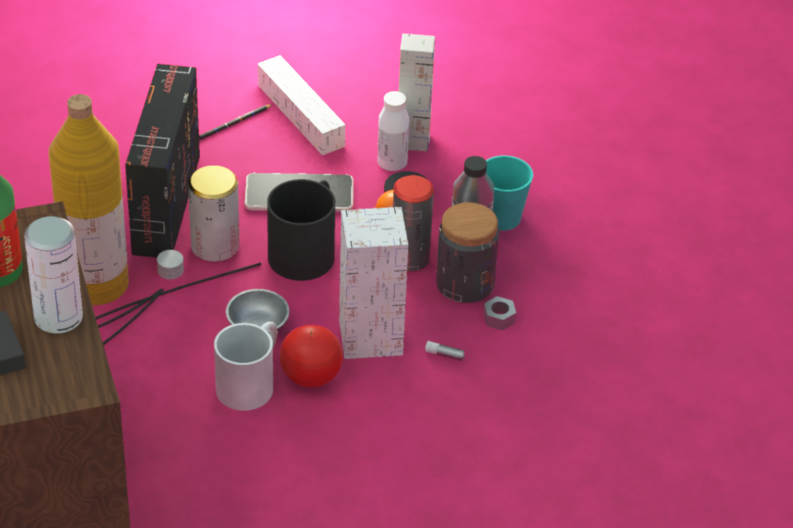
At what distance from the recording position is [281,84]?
10.278 ft

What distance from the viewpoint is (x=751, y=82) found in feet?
10.622

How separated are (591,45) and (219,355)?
91.7 cm

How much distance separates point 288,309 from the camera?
2.822 metres

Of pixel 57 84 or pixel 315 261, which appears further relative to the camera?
pixel 57 84

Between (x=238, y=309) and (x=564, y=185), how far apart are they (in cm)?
52.4

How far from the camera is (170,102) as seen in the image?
9.529 feet

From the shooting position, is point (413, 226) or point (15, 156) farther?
point (15, 156)

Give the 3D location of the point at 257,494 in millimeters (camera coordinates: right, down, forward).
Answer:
(-169, 280, 2626)

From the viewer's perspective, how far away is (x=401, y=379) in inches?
109.13

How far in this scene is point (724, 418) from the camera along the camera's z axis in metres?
2.741

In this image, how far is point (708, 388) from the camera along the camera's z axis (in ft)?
9.116

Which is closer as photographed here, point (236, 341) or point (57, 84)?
point (236, 341)

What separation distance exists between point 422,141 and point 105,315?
1.789 feet

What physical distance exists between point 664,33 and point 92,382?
4.353 ft

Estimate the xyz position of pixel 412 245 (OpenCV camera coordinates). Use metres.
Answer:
(0.021, -0.025, 2.878)

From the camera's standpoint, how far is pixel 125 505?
2424mm
